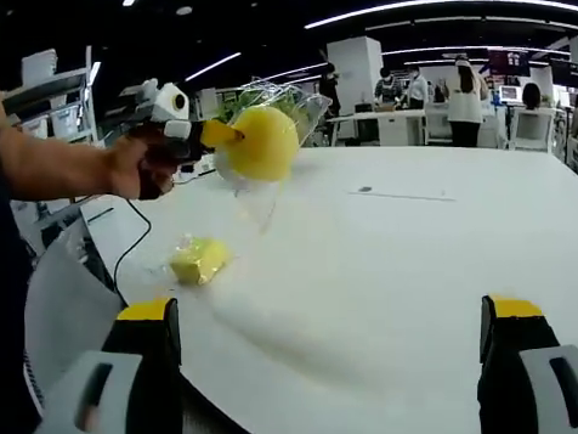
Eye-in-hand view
Operator: Do you have the table in sight? Answer yes or no.
Robot: Yes.
Operator: Which object has the greater depth, the surface at x=143, y=293 or the bagged yellow block? Reply in plain English. If something is missing from the image, reply "not visible".
Robot: As for the surface at x=143, y=293 and the bagged yellow block, the farther away is the surface at x=143, y=293.
